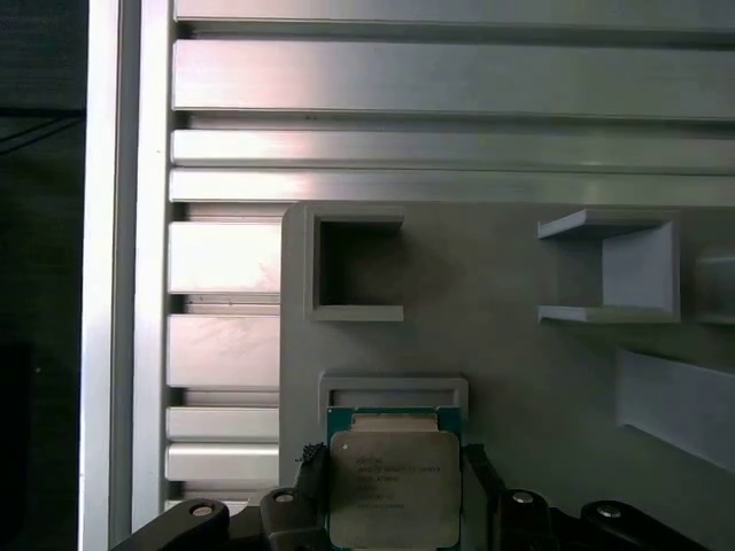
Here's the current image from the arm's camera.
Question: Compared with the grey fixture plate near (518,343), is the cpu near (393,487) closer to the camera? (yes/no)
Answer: Yes

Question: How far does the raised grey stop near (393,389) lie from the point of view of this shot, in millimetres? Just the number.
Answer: 179

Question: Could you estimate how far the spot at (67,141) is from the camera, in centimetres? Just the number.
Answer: 103.8

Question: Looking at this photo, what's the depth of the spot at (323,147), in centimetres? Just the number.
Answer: 19.8

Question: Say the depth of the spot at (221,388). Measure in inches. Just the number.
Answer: 7.7

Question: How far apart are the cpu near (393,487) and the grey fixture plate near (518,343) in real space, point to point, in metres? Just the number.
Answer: 0.081

